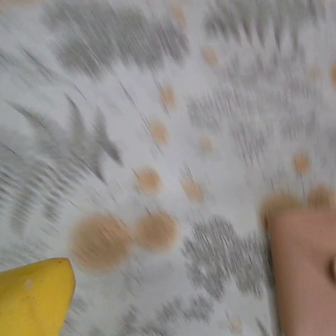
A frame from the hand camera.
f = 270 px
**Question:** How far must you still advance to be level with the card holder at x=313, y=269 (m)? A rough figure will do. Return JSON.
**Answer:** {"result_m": 0.08}

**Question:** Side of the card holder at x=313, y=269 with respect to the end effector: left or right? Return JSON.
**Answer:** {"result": "right"}

